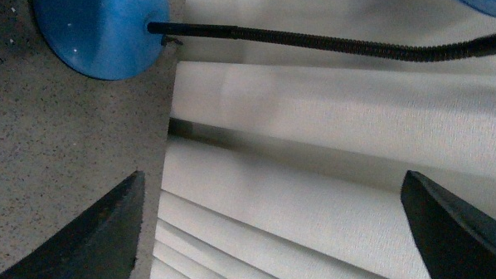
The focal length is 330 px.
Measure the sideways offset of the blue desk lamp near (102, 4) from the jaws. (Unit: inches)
left by 5

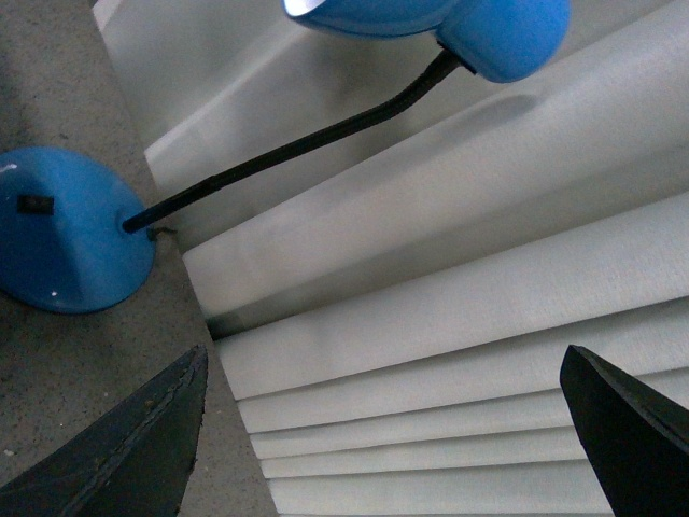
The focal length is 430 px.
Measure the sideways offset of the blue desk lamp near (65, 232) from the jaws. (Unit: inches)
left by 9

